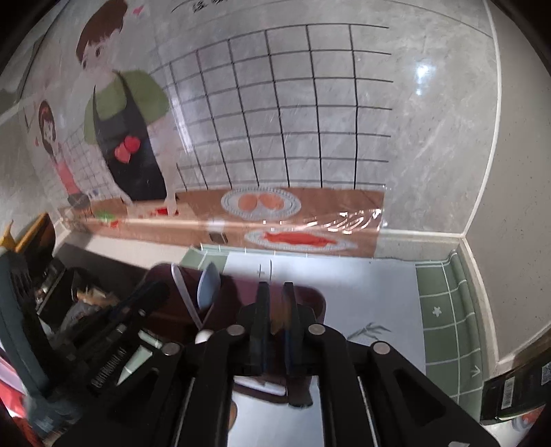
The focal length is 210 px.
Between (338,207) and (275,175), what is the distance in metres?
0.090

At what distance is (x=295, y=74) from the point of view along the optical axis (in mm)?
166

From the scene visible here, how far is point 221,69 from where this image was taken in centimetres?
17.4

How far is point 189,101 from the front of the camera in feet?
0.679

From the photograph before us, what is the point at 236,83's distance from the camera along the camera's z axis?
184 mm

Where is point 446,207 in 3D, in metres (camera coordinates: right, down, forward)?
(0.229, -0.034, 0.212)

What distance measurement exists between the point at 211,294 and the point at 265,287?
0.079 meters

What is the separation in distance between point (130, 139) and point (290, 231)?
299 millimetres

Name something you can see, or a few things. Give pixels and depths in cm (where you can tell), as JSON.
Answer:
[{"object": "side wall", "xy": [509, 241]}, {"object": "counter mat", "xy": [378, 292], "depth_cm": 25.4}, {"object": "back wall", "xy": [430, 137], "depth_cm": 16.6}, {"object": "white spoon", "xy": [180, 282]}]

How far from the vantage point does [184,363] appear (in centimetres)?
6.3

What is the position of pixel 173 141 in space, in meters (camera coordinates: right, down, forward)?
(-0.142, -0.128, 0.252)

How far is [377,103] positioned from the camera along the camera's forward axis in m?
0.164

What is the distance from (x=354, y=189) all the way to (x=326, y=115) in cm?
9.5

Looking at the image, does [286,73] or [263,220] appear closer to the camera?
[286,73]

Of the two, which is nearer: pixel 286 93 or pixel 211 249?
pixel 286 93

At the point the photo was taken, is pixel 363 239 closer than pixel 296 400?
No

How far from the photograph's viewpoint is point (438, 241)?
0.785 ft

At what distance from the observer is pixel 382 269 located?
27.5 centimetres
